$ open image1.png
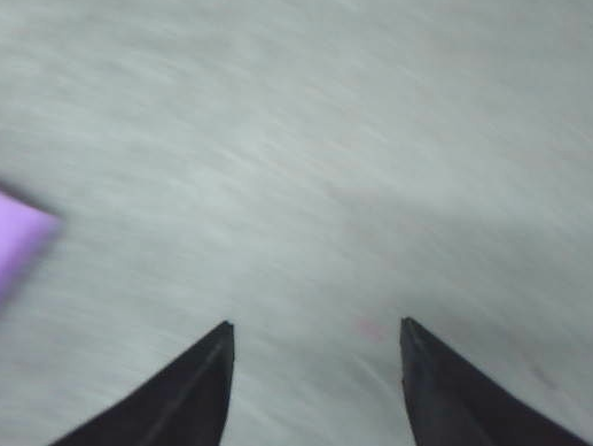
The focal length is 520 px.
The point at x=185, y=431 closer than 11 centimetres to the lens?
yes
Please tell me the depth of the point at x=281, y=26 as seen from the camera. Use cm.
40.5
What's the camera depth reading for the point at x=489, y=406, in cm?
8.4
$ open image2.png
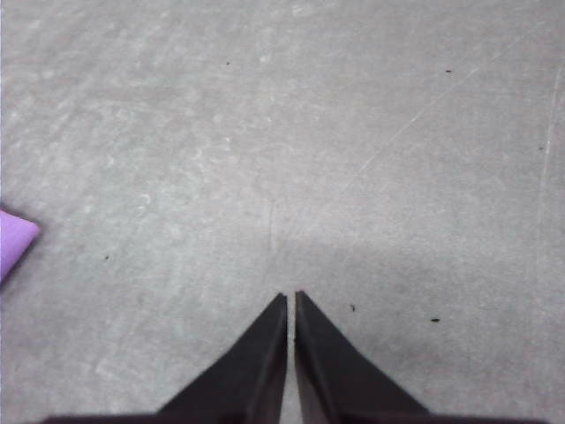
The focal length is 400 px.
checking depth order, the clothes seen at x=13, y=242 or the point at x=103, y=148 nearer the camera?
clothes seen at x=13, y=242
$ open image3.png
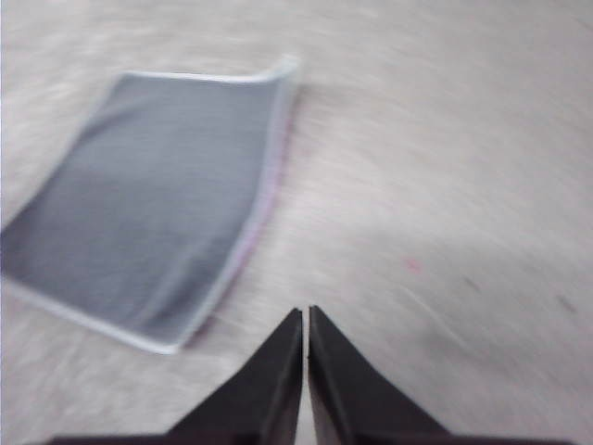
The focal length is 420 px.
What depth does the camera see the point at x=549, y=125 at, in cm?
31.2
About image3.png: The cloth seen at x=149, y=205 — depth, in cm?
35.0
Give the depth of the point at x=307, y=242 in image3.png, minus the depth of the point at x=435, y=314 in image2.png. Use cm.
4.1
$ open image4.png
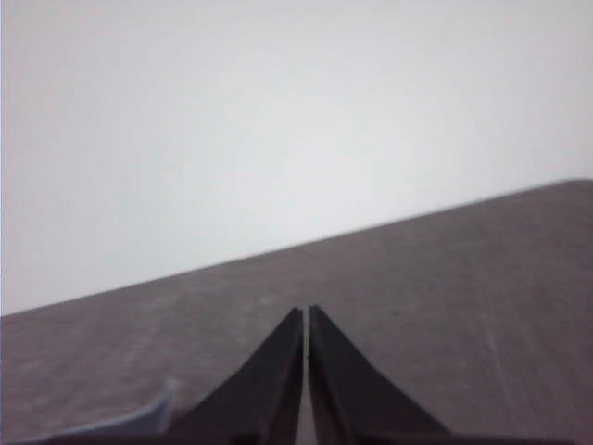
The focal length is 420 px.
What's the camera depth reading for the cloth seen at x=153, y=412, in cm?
40.0
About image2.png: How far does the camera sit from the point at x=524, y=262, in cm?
27.5
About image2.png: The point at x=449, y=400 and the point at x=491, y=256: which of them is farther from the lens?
point at x=491, y=256
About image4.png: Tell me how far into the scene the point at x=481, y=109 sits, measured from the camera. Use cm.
67.7
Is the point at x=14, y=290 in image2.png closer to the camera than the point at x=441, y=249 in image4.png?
yes
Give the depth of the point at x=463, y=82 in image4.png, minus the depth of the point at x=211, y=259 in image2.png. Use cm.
35.8
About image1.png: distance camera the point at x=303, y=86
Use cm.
37.3
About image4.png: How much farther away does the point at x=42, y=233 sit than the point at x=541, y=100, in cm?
10.6
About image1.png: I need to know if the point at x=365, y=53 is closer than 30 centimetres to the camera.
no
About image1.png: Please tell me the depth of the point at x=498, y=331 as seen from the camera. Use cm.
27.1
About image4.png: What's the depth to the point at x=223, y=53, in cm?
65.8
